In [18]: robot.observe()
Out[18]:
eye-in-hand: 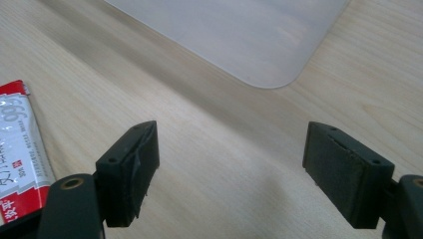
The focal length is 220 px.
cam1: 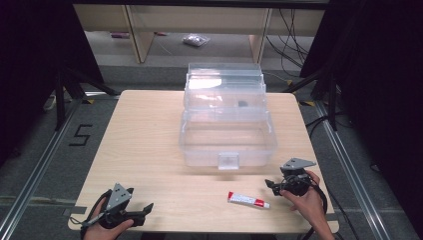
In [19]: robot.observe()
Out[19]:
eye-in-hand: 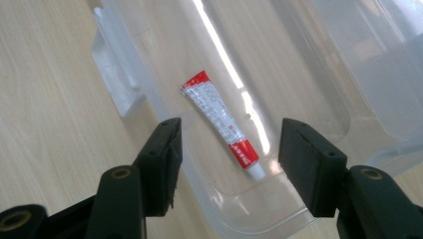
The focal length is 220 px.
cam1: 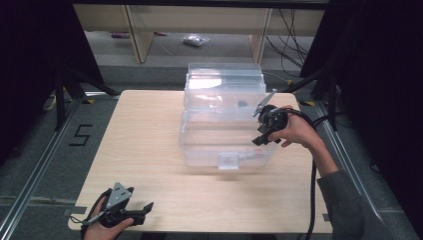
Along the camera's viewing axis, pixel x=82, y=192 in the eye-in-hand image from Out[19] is 231 mm out.
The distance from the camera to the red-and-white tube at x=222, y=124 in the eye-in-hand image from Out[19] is 230 mm.
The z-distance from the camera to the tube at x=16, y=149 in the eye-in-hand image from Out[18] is 114 mm.
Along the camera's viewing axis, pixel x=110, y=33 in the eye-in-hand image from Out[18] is 175 mm out.
